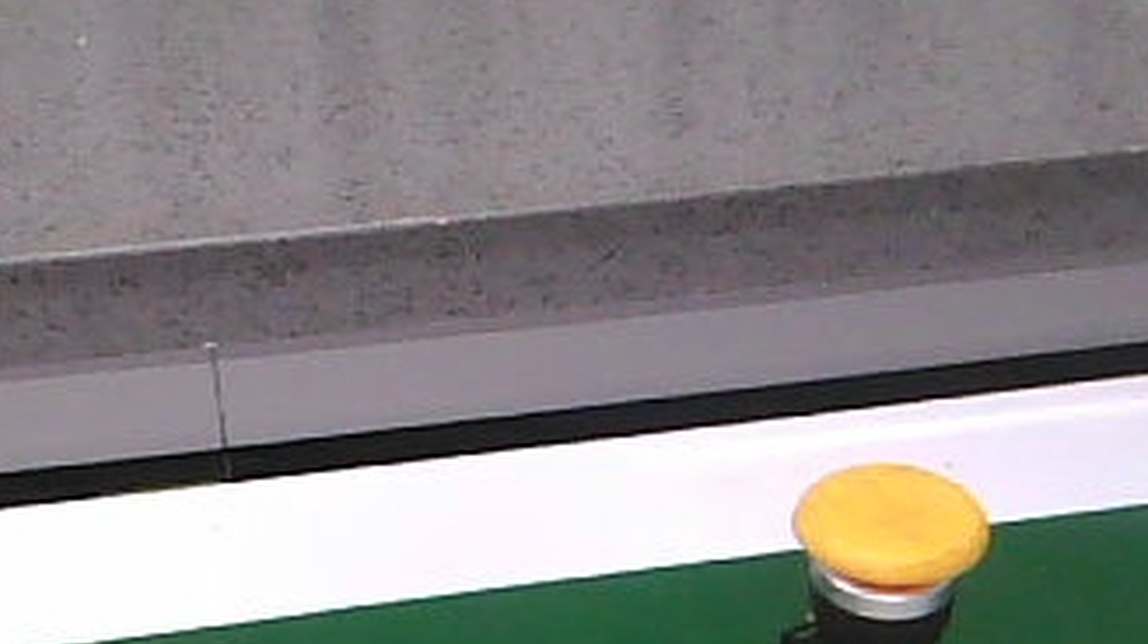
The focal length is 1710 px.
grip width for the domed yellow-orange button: 36 millimeters
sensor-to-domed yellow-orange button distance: 334 millimeters
